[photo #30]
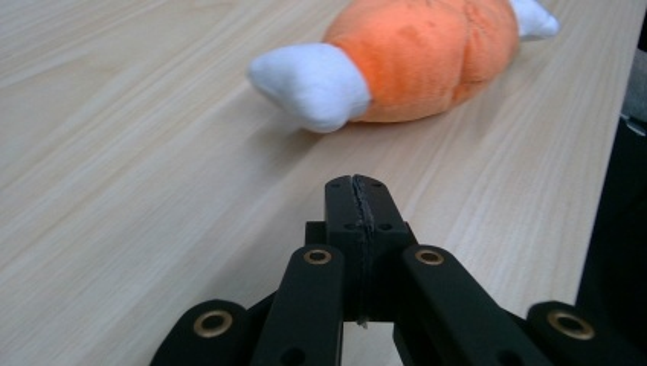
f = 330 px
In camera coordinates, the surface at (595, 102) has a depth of 21 centimeters.
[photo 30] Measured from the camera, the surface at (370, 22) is 14 centimeters away.
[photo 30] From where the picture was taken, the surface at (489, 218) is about 16 centimeters away.
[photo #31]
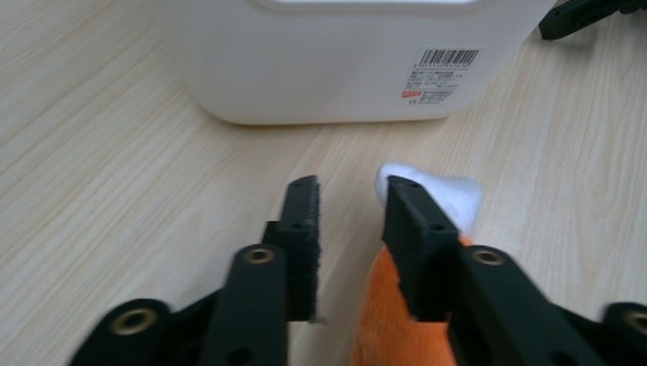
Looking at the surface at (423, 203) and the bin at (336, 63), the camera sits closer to the surface at (423, 203).
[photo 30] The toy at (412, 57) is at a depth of 14 centimeters.
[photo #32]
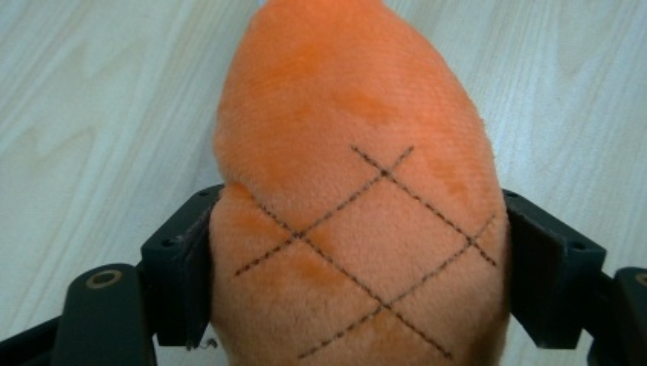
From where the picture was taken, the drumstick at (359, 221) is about 6 centimeters away.
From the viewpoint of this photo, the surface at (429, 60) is 7 centimeters away.
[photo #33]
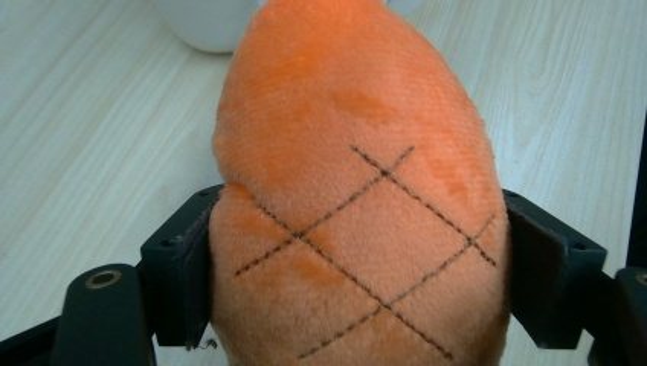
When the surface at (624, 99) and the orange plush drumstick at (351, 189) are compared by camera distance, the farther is the surface at (624, 99).
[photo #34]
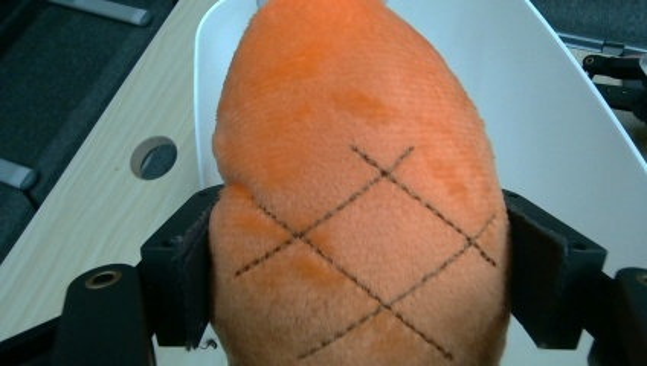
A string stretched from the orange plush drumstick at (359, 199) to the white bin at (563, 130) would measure 17 centimeters.
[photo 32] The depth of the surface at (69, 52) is 14 centimeters.
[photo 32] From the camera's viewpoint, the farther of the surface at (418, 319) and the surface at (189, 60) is the surface at (189, 60).
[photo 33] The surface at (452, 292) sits 6 centimeters from the camera.
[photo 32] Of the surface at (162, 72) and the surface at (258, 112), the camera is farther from the surface at (162, 72).
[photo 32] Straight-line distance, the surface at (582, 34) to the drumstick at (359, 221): 14 centimeters.
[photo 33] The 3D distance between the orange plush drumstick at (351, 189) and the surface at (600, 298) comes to 6 centimeters.
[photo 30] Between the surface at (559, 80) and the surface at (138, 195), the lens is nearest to the surface at (138, 195).
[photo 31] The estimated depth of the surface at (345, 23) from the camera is 12 centimeters.
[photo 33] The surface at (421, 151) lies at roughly 6 centimeters from the camera.
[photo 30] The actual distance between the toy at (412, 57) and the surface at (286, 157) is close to 7 centimeters.
